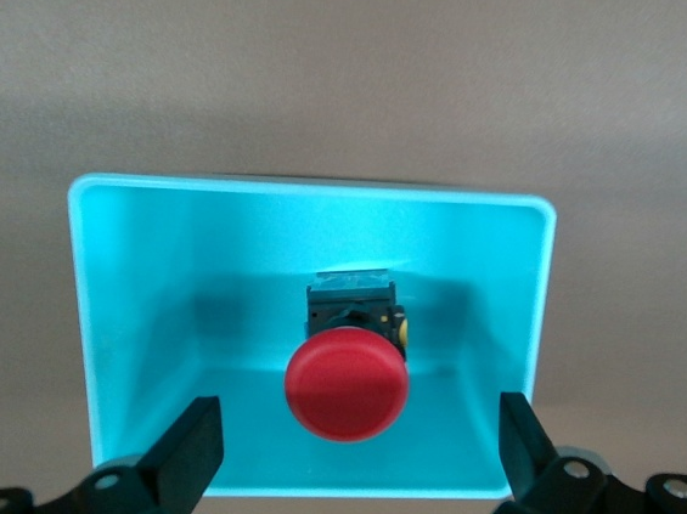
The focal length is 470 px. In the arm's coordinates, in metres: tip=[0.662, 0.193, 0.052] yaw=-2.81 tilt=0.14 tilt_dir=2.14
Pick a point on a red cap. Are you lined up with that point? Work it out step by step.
Red cap: pixel (347, 387)
Spot straight below the gripper: (363, 405)
Error right in the picture ~ -0.004 m
Error up in the picture ~ 0.017 m
Picture right, in the arm's axes = (cos(yaw), sin(yaw)) = (cos(-2.81), sin(-2.81)) = (-0.946, -0.326)
Picture up, in the arm's axes = (-sin(yaw), cos(yaw)) = (0.326, -0.946)
Move = error right * picture right + error up * picture up = -0.004 * (-0.946, -0.326) + 0.017 * (0.326, -0.946) = (0.009, -0.015) m
Target = tip + move = (0.662, 0.193) + (0.009, -0.015) = (0.671, 0.178) m
Length of the move = sqrt(0.009**2 + (-0.015)**2) = 0.017 m
Lined up (within 0.02 m)? 0.017 < 0.02, so yes
